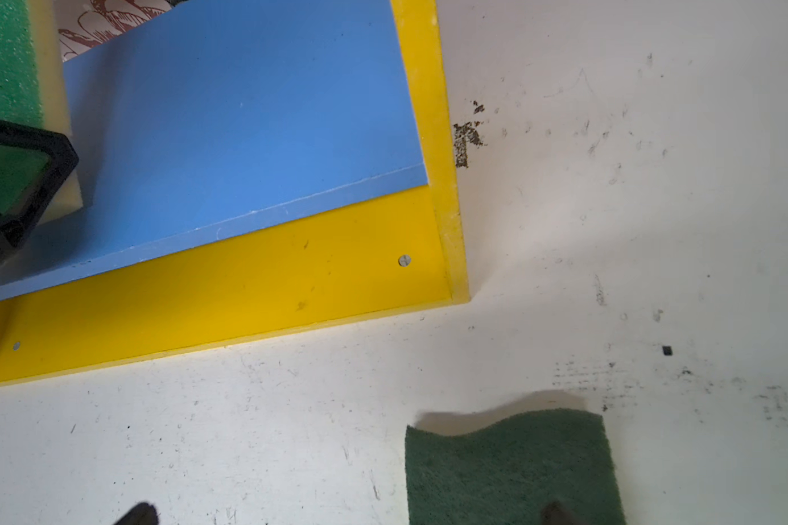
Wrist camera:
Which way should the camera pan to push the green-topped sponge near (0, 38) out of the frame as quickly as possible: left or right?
right
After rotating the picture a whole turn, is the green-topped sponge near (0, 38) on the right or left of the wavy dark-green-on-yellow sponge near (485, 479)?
left
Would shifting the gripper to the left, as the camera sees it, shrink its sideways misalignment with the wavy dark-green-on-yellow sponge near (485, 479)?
no
